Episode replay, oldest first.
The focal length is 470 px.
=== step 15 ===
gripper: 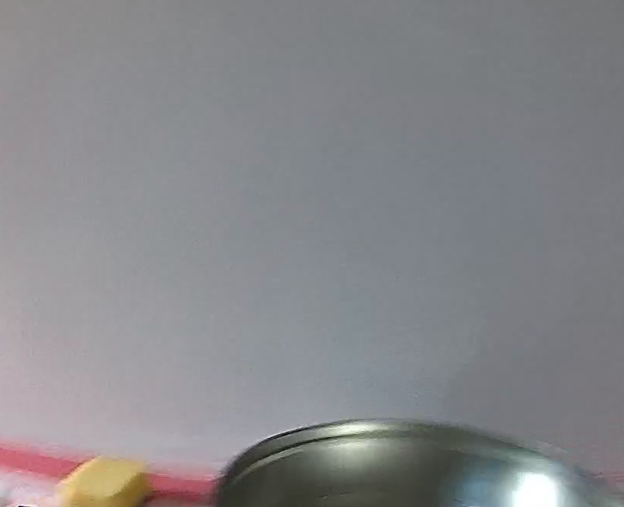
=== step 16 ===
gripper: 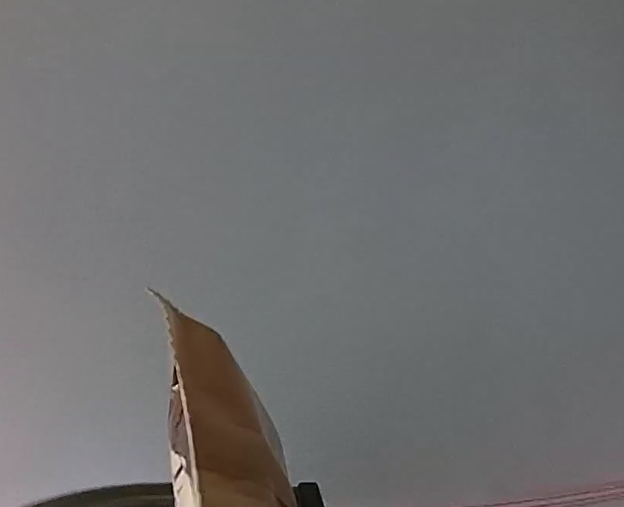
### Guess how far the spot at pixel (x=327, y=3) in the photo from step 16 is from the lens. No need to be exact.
11 in.

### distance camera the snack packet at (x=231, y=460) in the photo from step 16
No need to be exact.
3 in.

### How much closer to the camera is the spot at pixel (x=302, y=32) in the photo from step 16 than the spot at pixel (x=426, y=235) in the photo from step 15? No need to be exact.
4 in.

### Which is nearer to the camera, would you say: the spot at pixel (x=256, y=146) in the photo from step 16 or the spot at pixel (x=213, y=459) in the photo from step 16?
The spot at pixel (x=213, y=459) in the photo from step 16.

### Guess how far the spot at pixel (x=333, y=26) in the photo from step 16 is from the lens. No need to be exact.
11 in.

